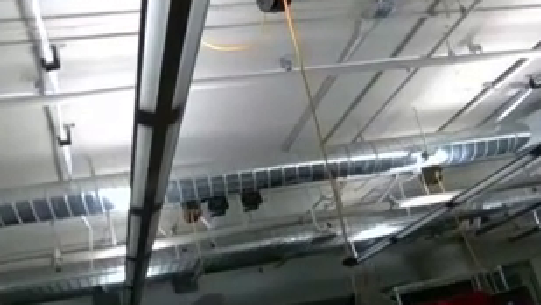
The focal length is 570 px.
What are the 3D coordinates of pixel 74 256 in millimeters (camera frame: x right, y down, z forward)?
(-1712, 905, 4783)

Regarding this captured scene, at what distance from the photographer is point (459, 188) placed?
18.407 feet

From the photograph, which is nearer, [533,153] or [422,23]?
[422,23]

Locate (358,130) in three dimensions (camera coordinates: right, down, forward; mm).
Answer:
(716, -170, 4800)

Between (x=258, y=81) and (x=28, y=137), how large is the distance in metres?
1.506

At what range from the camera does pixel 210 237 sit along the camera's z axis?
5.119 meters

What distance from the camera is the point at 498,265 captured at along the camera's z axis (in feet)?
18.060

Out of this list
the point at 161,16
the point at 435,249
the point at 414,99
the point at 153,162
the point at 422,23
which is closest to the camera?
the point at 161,16

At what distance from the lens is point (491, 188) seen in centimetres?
543.2

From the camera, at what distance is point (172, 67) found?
1983 mm

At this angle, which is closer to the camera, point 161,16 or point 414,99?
point 161,16

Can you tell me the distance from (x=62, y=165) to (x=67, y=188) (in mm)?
200

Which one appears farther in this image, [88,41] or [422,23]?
[422,23]

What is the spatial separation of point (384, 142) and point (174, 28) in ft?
10.836

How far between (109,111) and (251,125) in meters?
1.095

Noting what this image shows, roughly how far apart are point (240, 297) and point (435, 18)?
293.7 cm

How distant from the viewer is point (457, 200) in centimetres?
544.1

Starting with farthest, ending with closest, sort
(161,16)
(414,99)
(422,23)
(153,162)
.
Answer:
1. (414,99)
2. (422,23)
3. (153,162)
4. (161,16)

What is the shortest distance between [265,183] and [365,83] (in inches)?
42.68

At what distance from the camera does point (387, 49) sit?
3.844 m

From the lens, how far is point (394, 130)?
16.146ft

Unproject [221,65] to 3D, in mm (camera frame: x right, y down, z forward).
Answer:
(-299, -513, 3480)

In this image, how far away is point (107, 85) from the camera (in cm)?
329.3
